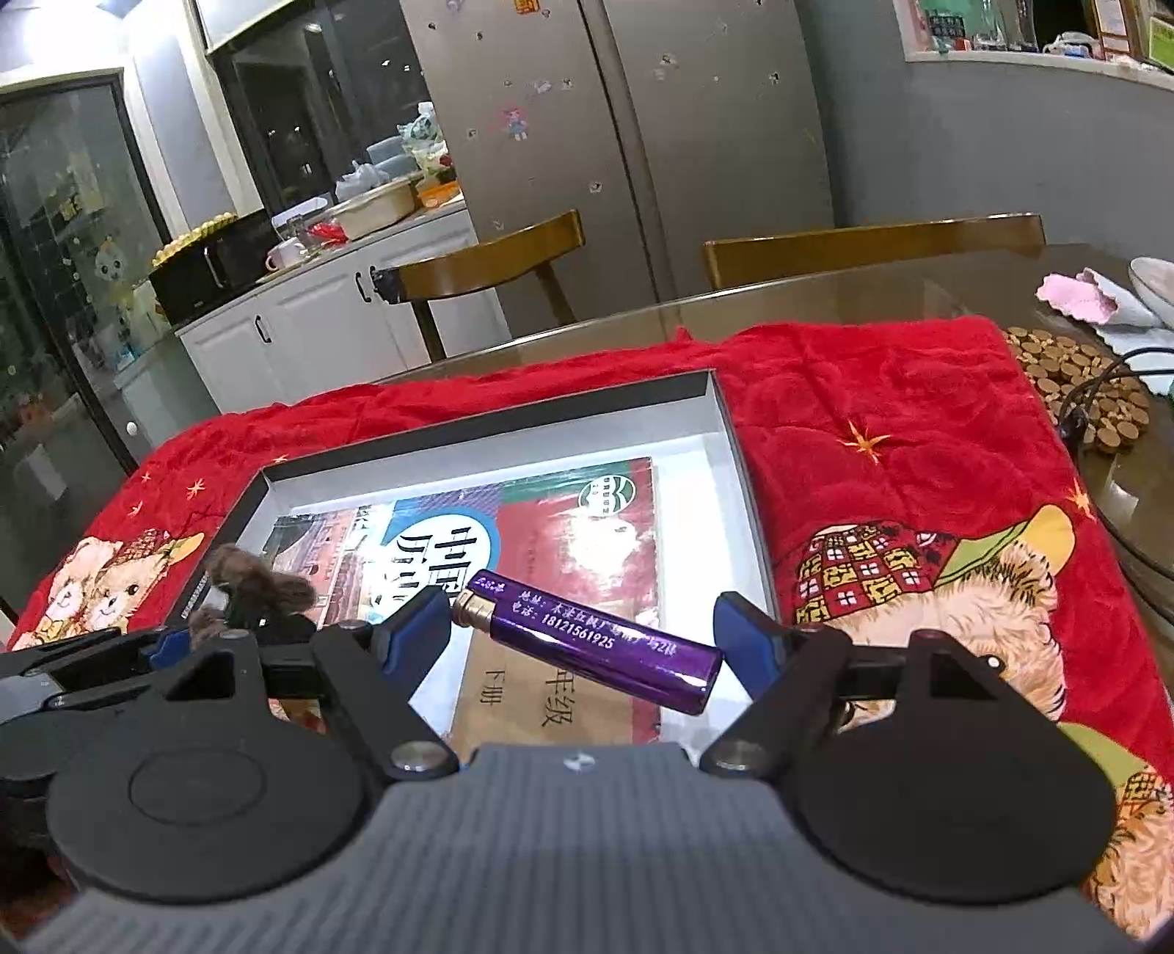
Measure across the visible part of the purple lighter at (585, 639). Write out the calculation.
Physical size: about 1.7 cm
Edges: (574, 673), (596, 609)
Size in the image = sqrt((596 - 574)^2 + (673 - 609)^2) = 68 px
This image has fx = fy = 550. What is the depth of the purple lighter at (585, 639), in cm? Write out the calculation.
Depth = focal length * physical size / size in the image = 550 * 1.7 / 68 = 13.8 cm
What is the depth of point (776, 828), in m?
0.043
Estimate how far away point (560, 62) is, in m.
1.030
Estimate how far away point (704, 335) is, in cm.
44.1
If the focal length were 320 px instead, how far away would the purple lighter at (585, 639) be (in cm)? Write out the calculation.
Depth = focal length * physical size / size in the image = 320 * 1.7 / 68 = 8.0 cm
